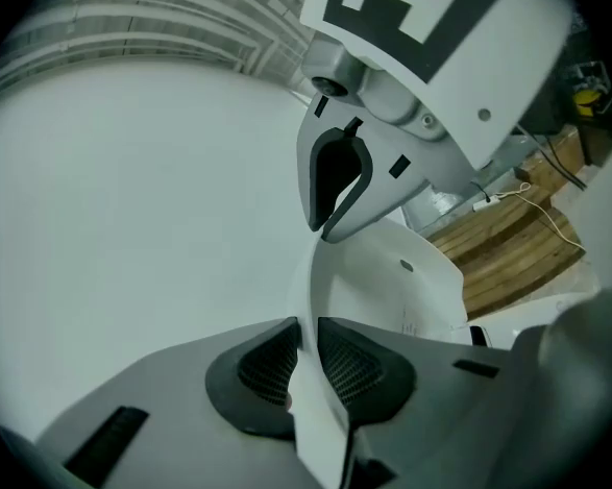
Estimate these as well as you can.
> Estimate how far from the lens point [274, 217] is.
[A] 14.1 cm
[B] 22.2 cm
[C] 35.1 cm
[C] 35.1 cm
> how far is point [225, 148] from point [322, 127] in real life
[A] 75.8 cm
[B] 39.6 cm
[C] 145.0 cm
[B] 39.6 cm
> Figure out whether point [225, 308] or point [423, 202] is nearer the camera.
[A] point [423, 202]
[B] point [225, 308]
[B] point [225, 308]
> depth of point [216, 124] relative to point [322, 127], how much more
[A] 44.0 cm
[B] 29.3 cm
[B] 29.3 cm
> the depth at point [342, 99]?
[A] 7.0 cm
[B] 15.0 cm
[A] 7.0 cm
